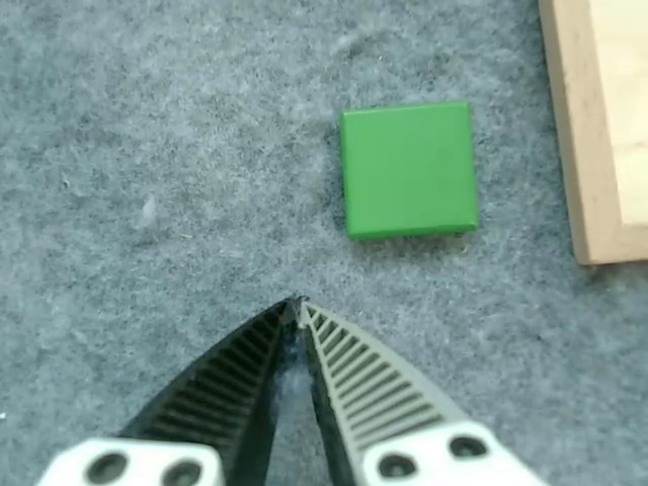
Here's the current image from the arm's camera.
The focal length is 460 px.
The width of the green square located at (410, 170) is 0.034m.
